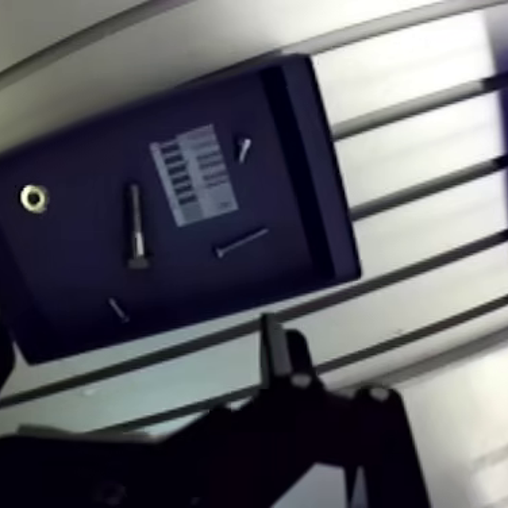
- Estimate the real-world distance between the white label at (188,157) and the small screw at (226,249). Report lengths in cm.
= 5.6
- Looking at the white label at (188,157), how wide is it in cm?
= 3.5
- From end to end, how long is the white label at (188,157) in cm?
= 4.9
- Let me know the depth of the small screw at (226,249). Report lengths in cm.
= 29.4
